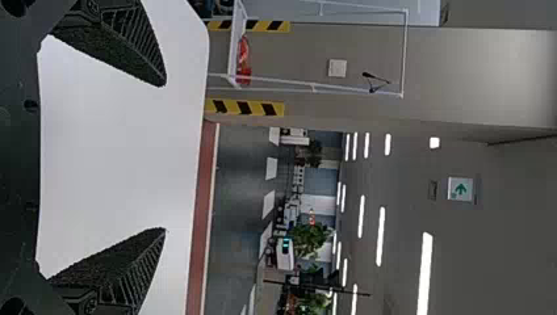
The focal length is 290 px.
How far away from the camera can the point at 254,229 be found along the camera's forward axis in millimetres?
5776

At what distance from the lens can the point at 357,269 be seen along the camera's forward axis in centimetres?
840.0

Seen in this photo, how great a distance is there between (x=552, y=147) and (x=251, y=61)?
223.4 cm

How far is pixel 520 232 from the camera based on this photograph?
86.73 inches

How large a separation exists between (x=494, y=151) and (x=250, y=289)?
16.223 feet

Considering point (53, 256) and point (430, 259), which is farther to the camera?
point (430, 259)

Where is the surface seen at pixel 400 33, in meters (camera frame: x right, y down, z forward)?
(0.870, -0.882, 2.025)

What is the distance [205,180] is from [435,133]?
220.3cm

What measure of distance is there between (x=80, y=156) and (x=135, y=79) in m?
0.123

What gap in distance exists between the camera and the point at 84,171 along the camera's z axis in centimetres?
28.3

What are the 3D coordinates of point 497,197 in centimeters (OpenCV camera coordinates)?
(194.5, 36.7, 250.6)

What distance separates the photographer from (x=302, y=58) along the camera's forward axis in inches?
82.65

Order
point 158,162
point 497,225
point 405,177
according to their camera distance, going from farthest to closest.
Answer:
point 405,177
point 497,225
point 158,162

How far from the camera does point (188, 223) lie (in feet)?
1.768

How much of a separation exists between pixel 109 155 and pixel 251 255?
571.4cm

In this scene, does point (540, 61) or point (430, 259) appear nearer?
point (540, 61)

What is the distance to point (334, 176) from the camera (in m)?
10.941

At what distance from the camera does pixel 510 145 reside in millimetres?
2394

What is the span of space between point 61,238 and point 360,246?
881.5 centimetres

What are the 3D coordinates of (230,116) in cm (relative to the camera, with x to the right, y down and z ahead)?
(-38.7, -32.4, 229.7)

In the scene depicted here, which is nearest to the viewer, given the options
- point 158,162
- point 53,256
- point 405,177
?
point 53,256

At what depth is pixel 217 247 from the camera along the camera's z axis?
354.5 cm

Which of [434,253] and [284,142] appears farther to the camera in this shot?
[284,142]
